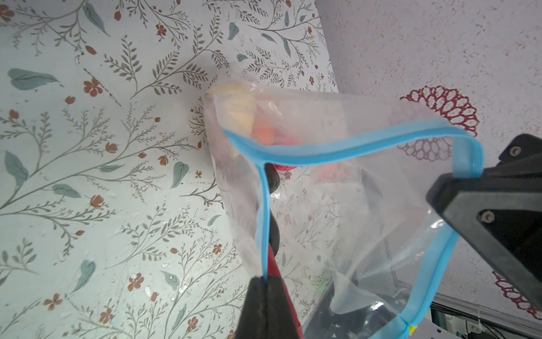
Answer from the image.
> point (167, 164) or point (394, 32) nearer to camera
point (167, 164)
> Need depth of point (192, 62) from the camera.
approx. 31.2 cm
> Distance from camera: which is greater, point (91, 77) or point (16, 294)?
point (91, 77)
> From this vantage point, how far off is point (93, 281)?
approx. 23.7 cm
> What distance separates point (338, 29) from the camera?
approx. 57.5 cm
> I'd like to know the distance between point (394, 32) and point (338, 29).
approx. 13.2 cm
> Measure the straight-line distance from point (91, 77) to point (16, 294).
approx. 19.7 cm
